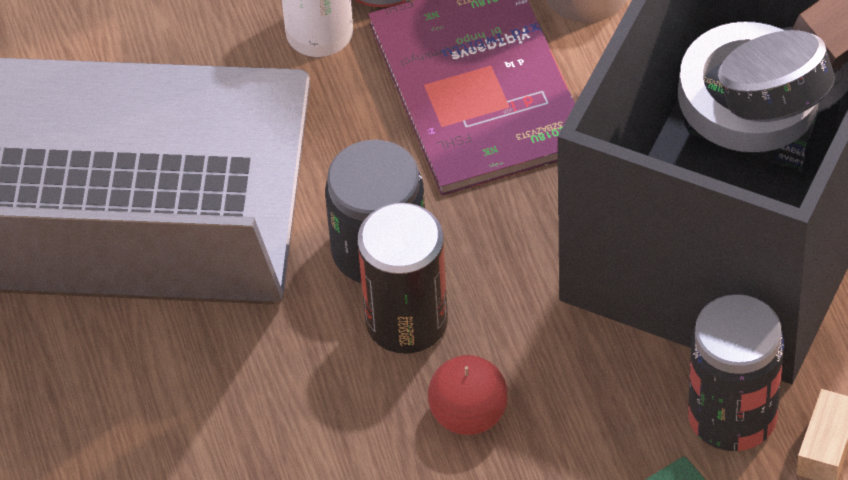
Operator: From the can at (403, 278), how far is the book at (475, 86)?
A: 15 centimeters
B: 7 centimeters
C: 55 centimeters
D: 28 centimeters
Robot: D
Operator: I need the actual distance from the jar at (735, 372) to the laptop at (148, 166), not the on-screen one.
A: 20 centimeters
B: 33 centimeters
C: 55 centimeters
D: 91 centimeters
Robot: C
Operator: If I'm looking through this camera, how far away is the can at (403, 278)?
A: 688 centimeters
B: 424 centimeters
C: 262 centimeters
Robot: C
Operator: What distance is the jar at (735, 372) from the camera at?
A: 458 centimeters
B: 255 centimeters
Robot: B
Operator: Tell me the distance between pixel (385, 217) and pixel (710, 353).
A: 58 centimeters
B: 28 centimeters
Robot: B
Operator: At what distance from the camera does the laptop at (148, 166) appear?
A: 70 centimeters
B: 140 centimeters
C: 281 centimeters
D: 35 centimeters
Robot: C
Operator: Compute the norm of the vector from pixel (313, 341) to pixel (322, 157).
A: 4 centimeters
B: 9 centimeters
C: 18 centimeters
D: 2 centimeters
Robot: C
